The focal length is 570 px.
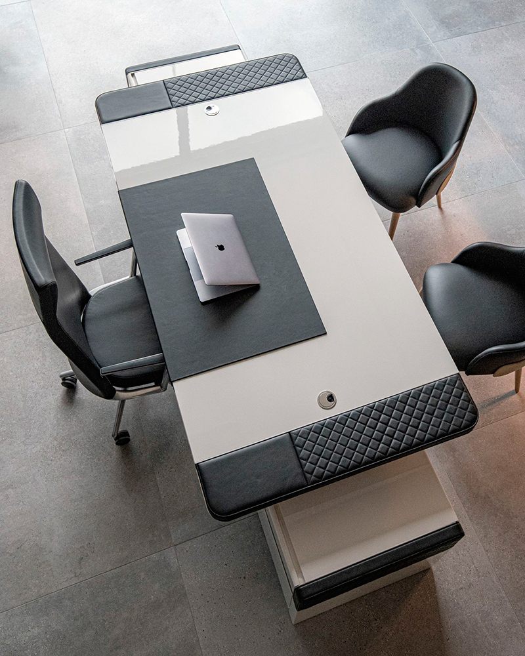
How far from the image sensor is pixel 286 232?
79.0 inches

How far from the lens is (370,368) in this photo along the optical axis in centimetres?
178

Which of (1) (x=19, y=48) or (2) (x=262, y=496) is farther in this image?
(1) (x=19, y=48)

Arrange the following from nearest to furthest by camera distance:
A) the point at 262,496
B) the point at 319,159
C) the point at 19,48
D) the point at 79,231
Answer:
the point at 262,496 → the point at 319,159 → the point at 79,231 → the point at 19,48

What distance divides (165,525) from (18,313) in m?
1.21

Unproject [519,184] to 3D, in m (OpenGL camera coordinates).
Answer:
(1.40, 0.78, -3.12)

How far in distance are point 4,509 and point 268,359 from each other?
1.33 metres

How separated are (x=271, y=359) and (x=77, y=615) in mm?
1256

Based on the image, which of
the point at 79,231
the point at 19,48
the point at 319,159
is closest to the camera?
the point at 319,159

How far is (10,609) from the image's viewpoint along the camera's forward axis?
83.9 inches

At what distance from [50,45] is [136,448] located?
101 inches

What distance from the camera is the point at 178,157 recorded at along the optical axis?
2145mm

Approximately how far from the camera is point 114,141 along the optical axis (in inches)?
85.4

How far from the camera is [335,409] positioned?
1709mm

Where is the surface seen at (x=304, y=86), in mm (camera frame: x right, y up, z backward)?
(173, 988, -2346)

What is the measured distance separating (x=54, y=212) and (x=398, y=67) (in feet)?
7.24

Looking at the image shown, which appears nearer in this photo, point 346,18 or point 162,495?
point 162,495

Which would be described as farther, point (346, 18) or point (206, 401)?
point (346, 18)

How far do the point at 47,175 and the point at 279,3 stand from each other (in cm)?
191

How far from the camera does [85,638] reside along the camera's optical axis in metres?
2.09

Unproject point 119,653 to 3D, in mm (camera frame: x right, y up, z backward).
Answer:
(-519, -1184, -2080)

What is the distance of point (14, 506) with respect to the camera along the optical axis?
7.54ft

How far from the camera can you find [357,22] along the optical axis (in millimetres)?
3654
